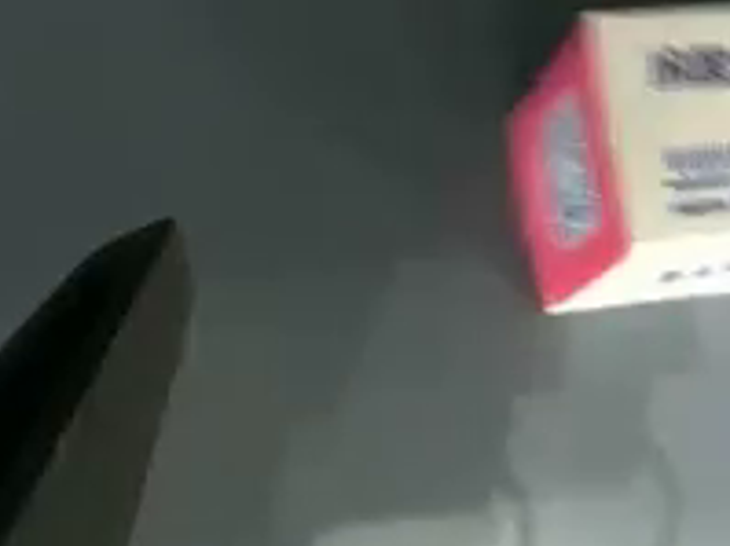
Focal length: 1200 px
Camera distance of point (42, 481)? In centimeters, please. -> 9.3 centimeters
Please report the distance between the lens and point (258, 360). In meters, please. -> 0.250 meters
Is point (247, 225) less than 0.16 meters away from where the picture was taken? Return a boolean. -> False
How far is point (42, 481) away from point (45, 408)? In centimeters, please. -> 0.9 centimeters
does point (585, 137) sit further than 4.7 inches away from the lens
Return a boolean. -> True
